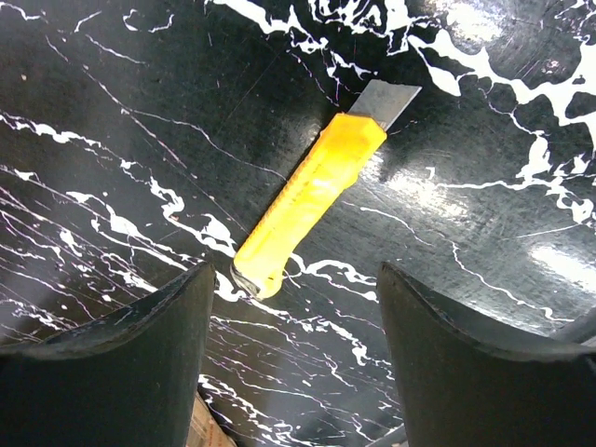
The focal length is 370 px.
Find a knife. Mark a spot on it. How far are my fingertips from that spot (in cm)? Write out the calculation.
Where the fingertips would meet: at (297, 275), depth: about 14.9 cm
Knife: at (312, 200), depth: about 17.1 cm
Ahead = object depth - fingertip depth = 17.1 - 14.9 = 2.2 cm
Right of the fingertips: about 0.7 cm
Down from the fingertips: about -3.2 cm
Distance = sqrt(ahead^2 + right^2 + down^2) = sqrt(2.2^2 + 0.7^2 + (-3.2)^2) = 3.9 cm
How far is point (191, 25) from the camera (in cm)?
14.8
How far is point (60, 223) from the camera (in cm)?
23.2
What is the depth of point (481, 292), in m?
0.202
